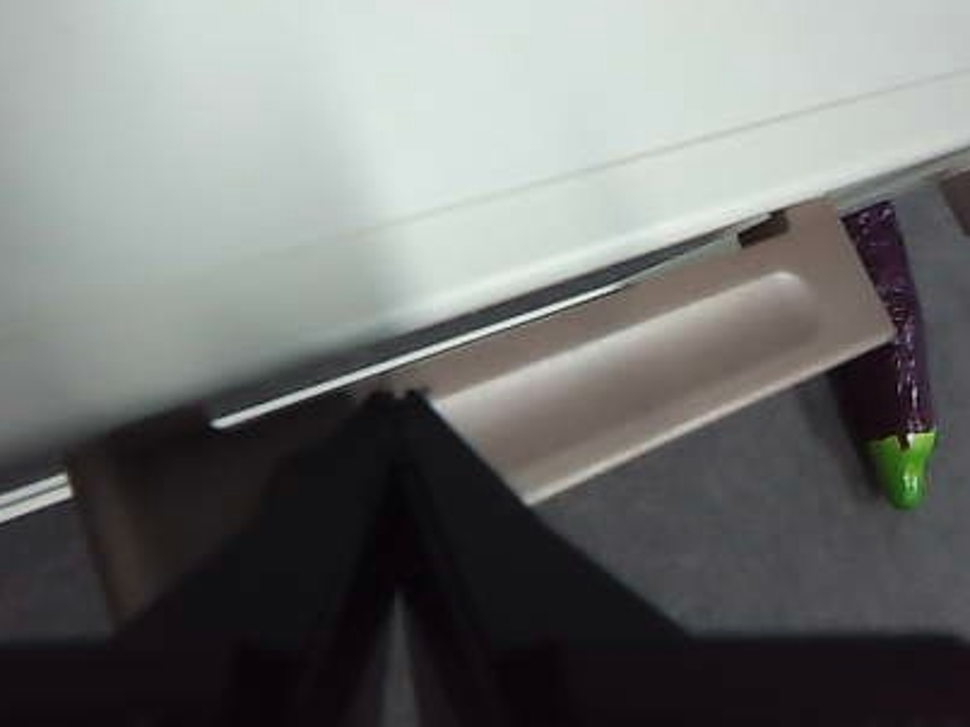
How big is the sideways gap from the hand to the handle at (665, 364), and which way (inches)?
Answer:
1.5 in right, approximately.
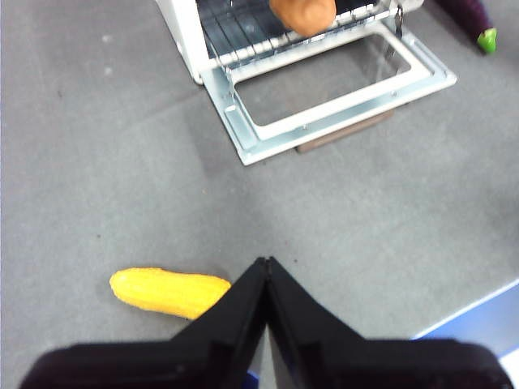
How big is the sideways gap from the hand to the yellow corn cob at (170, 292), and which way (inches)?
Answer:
3.7 in left, approximately.
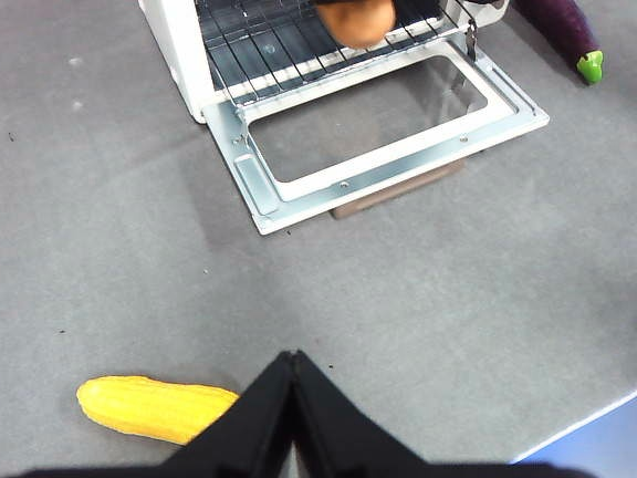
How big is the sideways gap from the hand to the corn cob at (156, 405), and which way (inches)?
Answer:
3.9 in left, approximately.
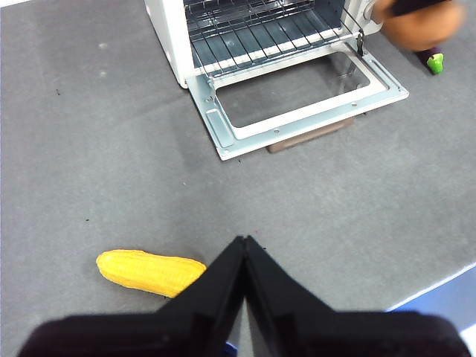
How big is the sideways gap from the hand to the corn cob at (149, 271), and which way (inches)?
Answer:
4.1 in left, approximately.
